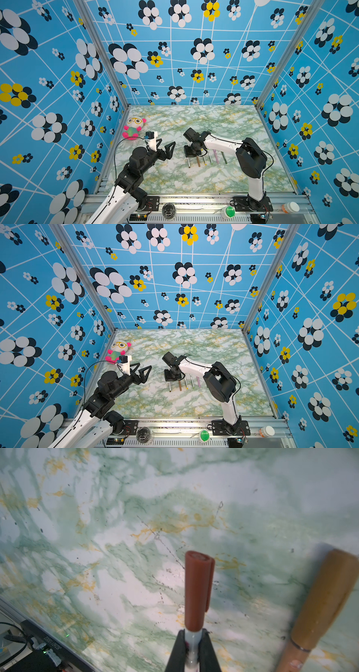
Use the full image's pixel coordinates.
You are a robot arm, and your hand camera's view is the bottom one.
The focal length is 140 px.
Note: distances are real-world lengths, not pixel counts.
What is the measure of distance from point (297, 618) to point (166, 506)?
0.380ft

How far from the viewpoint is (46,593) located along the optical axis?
23.7 cm

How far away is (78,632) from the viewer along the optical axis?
0.774 ft

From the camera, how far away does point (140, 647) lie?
0.173 meters

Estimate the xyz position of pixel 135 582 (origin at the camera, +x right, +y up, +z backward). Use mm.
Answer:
(-43, -21, -140)

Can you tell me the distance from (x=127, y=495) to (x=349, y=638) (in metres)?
0.179

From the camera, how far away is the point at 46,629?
29.4cm

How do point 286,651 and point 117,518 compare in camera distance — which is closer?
point 286,651

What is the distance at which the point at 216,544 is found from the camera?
0.305 ft

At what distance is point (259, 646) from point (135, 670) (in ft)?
0.585

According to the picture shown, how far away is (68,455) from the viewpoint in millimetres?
126

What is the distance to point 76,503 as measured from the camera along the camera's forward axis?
14.1 centimetres

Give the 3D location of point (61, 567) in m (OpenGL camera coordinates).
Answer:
(-0.154, -0.009, -0.191)

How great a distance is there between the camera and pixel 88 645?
9.34 inches

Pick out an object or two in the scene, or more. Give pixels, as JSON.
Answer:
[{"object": "brown cap", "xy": [197, 589]}]

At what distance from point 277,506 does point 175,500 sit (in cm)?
6.3

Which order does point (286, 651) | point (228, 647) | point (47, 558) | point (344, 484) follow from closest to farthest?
point (344, 484) < point (286, 651) < point (228, 647) < point (47, 558)

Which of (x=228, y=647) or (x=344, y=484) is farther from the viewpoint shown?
(x=228, y=647)
